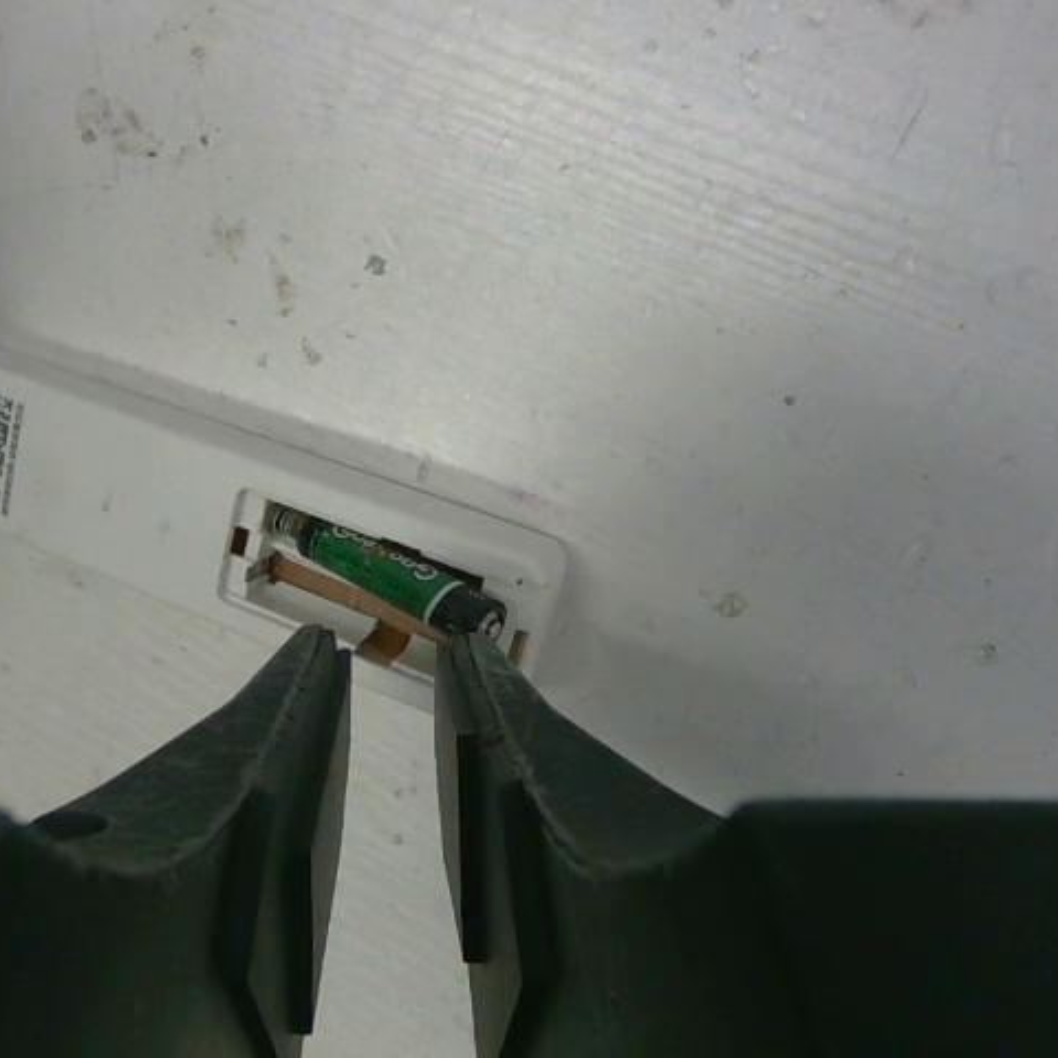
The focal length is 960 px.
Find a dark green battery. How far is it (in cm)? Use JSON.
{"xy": [373, 563], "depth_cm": 18.3}
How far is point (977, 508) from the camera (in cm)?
16.2
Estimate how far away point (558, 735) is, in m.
0.099
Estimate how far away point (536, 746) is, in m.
0.094
